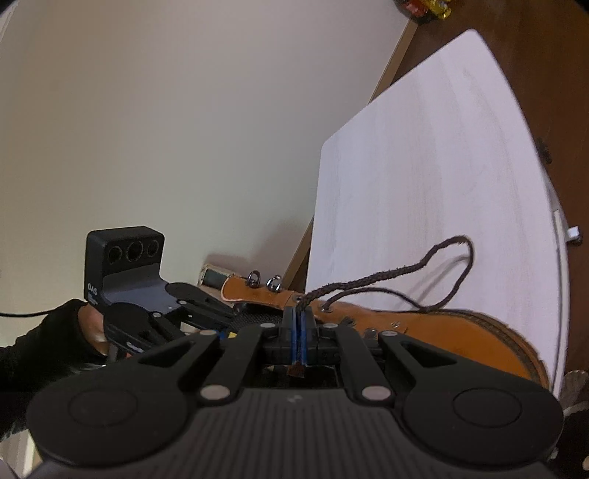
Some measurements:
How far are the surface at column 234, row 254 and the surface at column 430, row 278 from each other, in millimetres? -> 1654 mm
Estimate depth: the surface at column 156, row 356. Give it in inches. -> 2.7 in
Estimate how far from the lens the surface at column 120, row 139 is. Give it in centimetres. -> 123.2 cm
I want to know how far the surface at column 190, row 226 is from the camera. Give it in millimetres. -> 1635 mm
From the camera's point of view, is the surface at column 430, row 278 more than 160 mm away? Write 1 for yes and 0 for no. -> 1
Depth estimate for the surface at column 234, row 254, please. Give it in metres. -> 1.817 m
